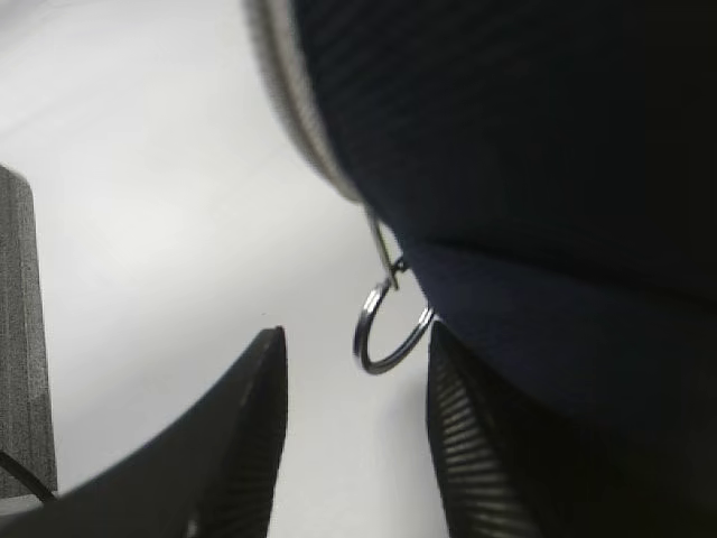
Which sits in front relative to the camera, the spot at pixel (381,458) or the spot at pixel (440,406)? The spot at pixel (440,406)
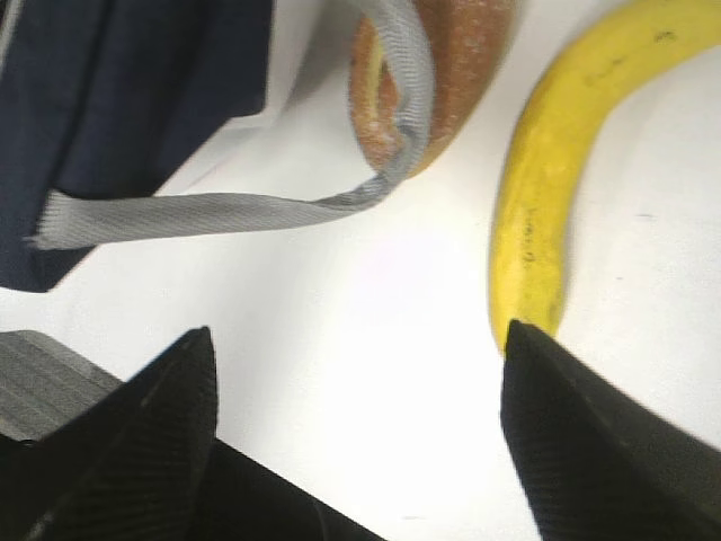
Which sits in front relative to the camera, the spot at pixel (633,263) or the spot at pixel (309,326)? The spot at pixel (633,263)
